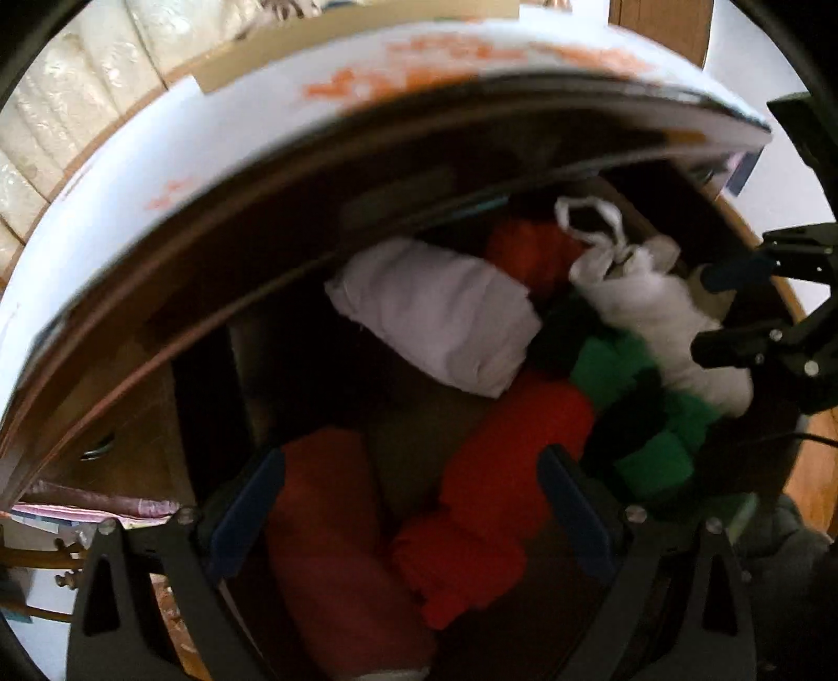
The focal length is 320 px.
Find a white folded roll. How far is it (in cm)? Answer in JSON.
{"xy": [440, 314], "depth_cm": 19.3}
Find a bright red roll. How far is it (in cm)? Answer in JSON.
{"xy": [498, 487], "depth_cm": 14.3}
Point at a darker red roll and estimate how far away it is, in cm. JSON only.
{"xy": [325, 524], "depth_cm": 14.2}
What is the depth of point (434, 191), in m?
0.111
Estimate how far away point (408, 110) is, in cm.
7.6
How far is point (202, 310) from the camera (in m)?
0.106
